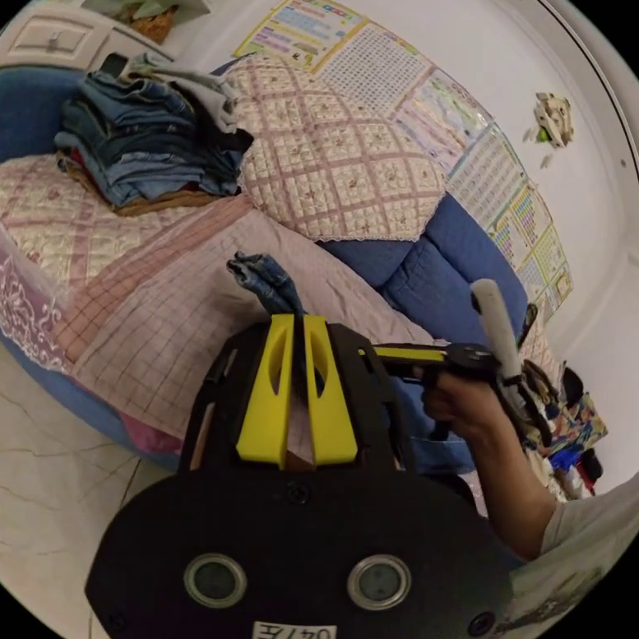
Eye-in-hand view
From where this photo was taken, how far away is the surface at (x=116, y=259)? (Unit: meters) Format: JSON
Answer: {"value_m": 0.475}
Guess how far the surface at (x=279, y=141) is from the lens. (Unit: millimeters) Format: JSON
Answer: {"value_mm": 1335}
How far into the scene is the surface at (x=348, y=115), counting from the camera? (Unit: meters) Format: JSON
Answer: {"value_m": 1.355}
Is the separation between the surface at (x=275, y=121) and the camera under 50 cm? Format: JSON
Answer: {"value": false}
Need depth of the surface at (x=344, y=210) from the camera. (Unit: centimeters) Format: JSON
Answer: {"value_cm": 153.7}
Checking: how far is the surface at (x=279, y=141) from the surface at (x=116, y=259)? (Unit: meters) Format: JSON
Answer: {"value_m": 1.418}
